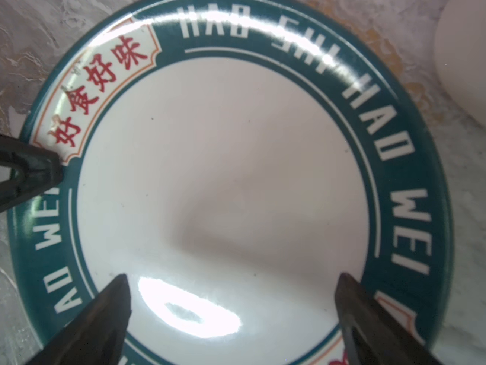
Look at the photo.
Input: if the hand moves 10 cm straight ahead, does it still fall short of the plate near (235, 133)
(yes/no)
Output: no
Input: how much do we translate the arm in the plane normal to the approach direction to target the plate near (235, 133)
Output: 0.2 cm to the right, then 4.2 cm up
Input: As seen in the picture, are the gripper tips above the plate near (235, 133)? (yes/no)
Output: no
